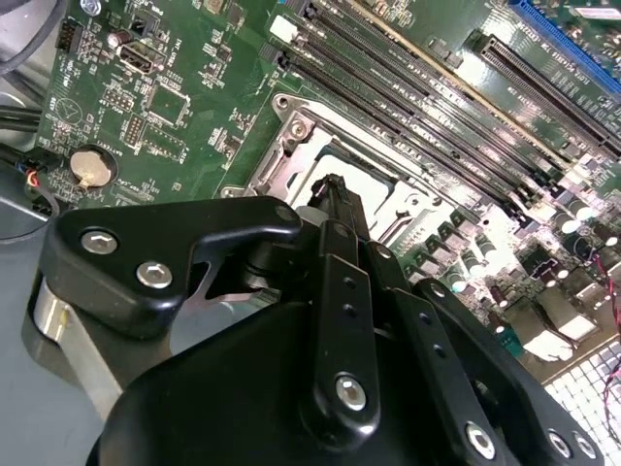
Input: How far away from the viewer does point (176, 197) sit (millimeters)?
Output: 208
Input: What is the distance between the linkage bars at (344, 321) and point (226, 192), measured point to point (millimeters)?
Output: 141
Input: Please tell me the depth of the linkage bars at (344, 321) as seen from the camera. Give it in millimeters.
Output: 81
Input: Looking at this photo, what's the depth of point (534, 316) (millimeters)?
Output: 225
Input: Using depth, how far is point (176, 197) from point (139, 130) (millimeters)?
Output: 39
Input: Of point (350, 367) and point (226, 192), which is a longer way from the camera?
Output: point (226, 192)
